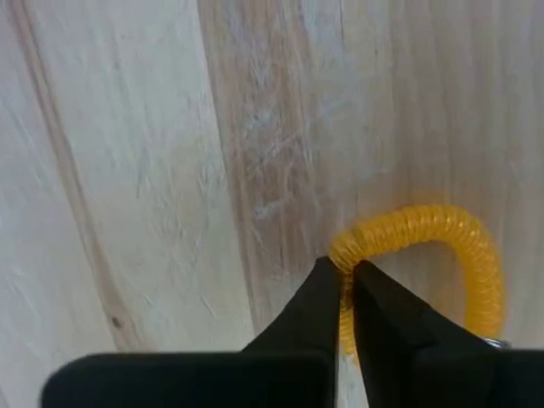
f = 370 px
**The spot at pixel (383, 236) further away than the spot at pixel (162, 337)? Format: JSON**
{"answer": false}

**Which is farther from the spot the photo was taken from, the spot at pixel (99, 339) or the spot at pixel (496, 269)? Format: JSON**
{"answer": "spot at pixel (99, 339)"}

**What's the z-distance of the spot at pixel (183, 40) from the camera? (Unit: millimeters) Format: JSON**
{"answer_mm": 89}

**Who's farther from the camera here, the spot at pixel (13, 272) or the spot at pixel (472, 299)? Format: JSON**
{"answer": "spot at pixel (13, 272)"}

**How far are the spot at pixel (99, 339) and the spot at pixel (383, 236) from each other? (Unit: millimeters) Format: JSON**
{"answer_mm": 93}

